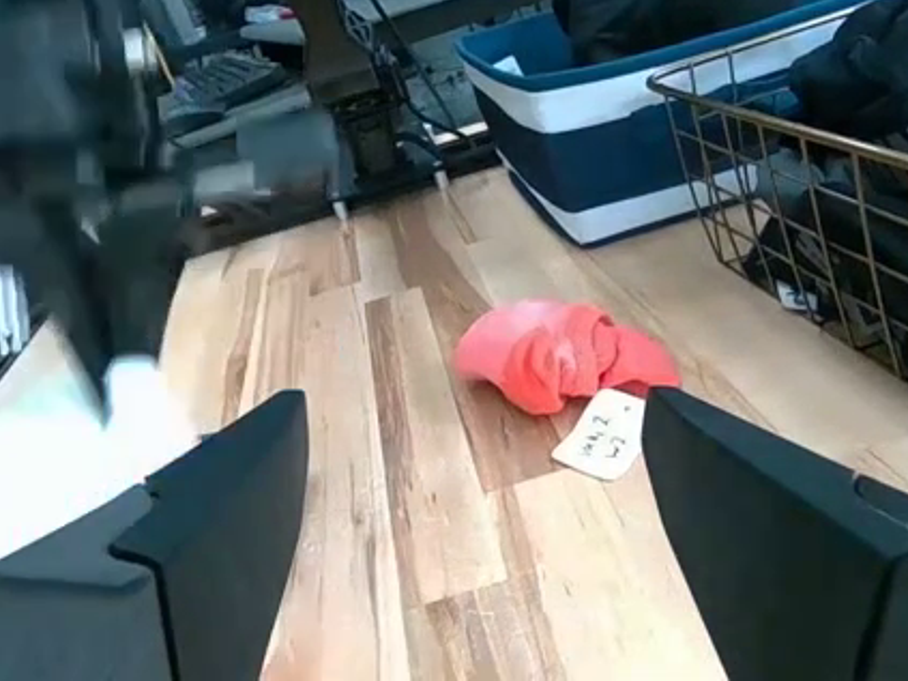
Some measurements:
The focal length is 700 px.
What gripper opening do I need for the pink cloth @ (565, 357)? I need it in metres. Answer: 0.051
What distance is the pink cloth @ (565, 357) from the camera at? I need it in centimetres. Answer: 34.1
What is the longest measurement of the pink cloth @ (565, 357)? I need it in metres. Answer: 0.096
